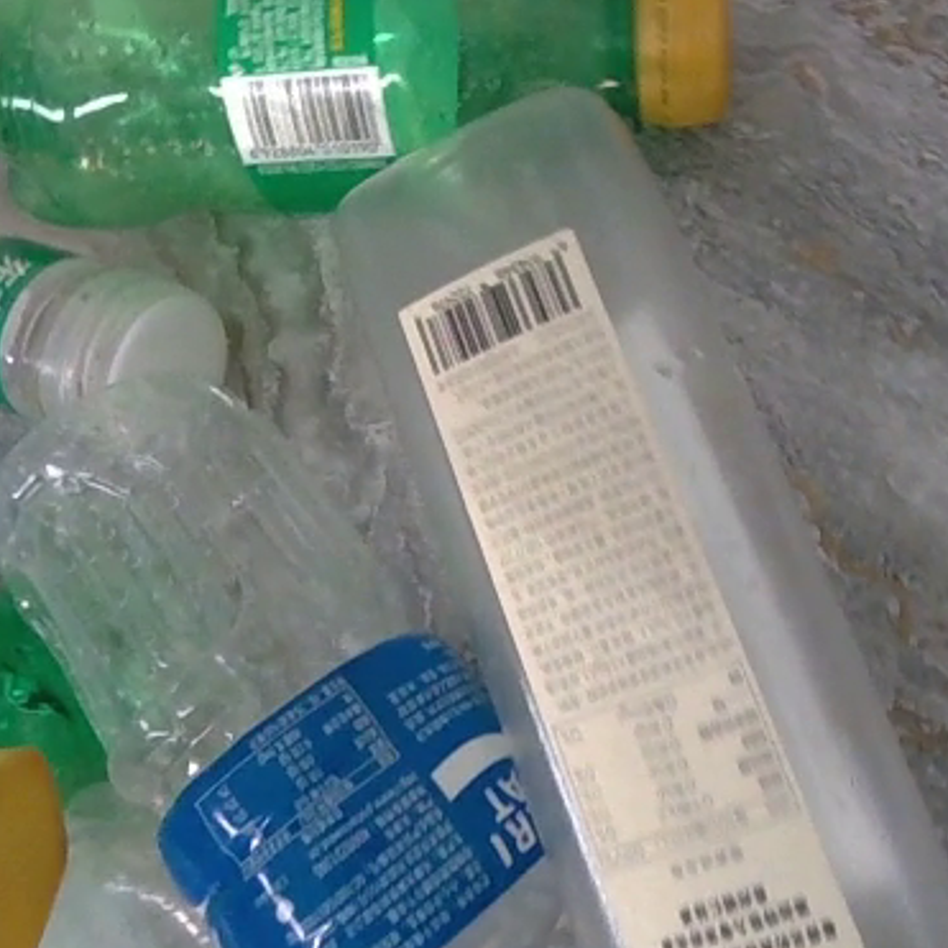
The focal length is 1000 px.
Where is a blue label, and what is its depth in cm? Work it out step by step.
Pixel: (361, 824)
Edges: (274, 717), (441, 946)
Size in the image = sqrt((441 - 274)**2 + (946 - 717)**2) = 283 px
Actual size ~ 4.4 cm
Distance = focal length * actual size / size in the image = 1000 * 4.4 / 283 = 15.5 cm
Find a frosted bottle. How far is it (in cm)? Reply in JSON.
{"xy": [729, 808], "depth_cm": 14.2}
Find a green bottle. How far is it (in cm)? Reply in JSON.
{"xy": [246, 67], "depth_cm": 18.4}
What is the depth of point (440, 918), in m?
0.152
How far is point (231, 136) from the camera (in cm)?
19.1
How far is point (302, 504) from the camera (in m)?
0.197
